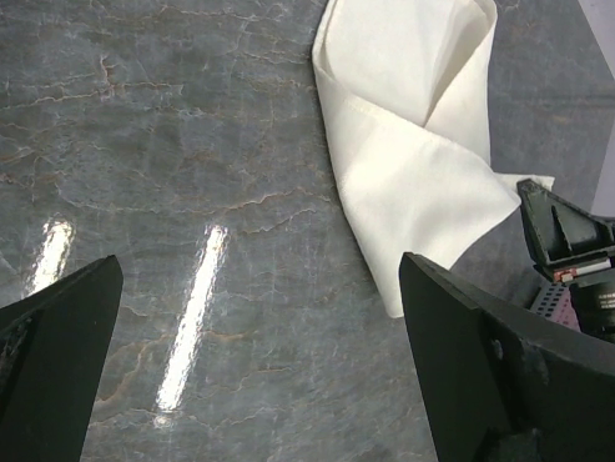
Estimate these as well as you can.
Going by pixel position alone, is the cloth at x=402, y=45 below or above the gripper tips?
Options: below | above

above

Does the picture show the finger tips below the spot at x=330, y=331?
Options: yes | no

no

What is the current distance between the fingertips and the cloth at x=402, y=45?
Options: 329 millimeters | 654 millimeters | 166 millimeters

329 millimeters

